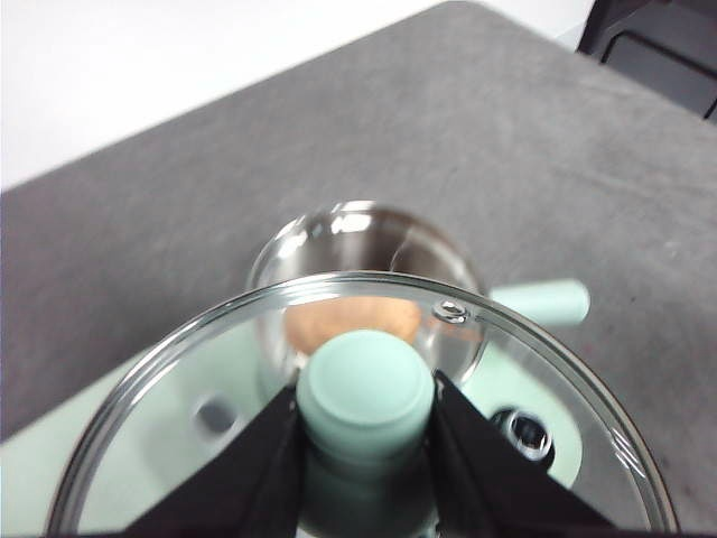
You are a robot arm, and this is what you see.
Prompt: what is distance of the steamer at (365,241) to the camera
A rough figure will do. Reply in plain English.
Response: The depth is 372 mm.

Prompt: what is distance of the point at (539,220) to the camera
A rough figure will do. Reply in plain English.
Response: The depth is 584 mm.

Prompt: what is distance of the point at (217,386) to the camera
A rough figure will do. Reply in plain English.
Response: The depth is 184 mm.

